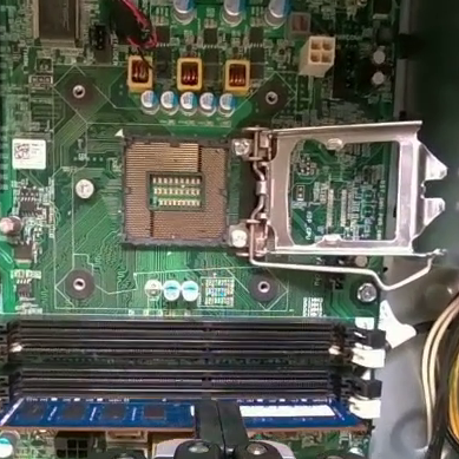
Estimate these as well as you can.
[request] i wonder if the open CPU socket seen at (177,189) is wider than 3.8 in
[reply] nope
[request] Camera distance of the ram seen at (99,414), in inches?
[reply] 6.9 in
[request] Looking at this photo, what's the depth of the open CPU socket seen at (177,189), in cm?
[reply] 18.4 cm
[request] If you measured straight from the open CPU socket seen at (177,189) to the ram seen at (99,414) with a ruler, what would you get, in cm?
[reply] 9.2 cm
